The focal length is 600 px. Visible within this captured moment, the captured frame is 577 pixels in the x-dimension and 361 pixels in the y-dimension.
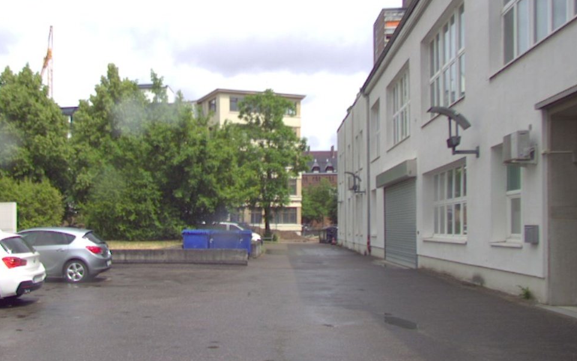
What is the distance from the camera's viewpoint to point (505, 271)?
13.5 meters

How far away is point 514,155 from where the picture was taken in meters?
11.9

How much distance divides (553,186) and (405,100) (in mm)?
14055

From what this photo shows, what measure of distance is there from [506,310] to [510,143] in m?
3.18

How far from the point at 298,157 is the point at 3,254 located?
5136cm

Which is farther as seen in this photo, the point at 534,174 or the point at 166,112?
the point at 166,112

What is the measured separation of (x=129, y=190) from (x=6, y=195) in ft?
20.5

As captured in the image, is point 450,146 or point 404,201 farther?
point 404,201

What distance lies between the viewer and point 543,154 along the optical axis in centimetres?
1175

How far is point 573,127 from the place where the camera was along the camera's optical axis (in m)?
11.5

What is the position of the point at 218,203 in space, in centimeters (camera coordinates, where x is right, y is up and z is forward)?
(-384, -121, 3271)

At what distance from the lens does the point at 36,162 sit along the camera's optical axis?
42530mm

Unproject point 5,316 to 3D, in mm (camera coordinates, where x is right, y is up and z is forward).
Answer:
(-5036, -2342, 9942)

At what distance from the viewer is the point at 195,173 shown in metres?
29.1

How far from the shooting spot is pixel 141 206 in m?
29.3

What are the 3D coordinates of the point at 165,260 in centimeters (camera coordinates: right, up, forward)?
(-436, -274, 2078)

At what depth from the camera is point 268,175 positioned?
5773 centimetres

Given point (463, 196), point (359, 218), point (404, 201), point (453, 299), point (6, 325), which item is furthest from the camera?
point (359, 218)

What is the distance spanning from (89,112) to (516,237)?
128ft

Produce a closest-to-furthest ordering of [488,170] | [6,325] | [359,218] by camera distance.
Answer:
1. [6,325]
2. [488,170]
3. [359,218]

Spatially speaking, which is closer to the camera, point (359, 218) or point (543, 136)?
point (543, 136)

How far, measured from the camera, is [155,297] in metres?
13.0

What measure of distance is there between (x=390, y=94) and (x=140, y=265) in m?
13.5
